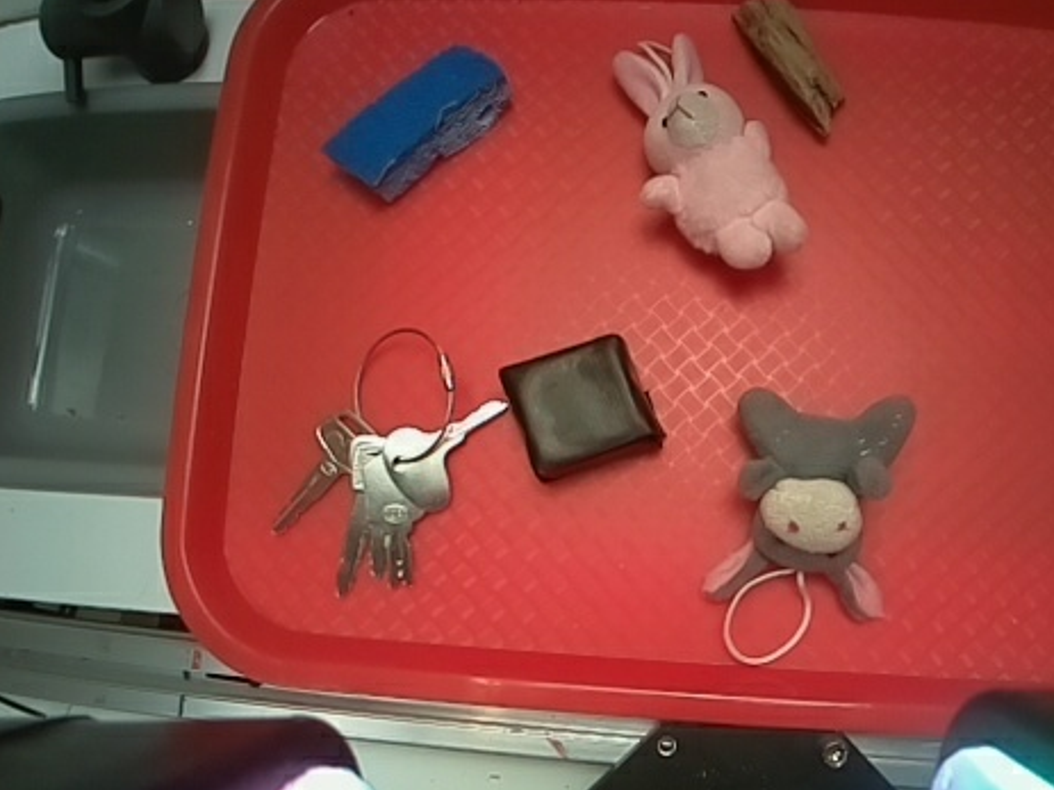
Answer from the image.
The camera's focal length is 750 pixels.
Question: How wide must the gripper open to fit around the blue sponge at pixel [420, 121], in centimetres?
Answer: I'd estimate 3.5 cm.

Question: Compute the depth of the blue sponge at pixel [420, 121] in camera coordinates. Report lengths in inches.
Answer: I'd say 11.6 in.

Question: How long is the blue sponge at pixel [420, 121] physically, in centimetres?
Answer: I'd put the blue sponge at pixel [420, 121] at 7.4 cm.

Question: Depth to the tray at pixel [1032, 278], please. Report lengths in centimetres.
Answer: The camera is 29.6 cm from the tray at pixel [1032, 278].

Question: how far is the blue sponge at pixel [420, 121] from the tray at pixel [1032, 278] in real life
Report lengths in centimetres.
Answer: Estimated: 25.4 cm.

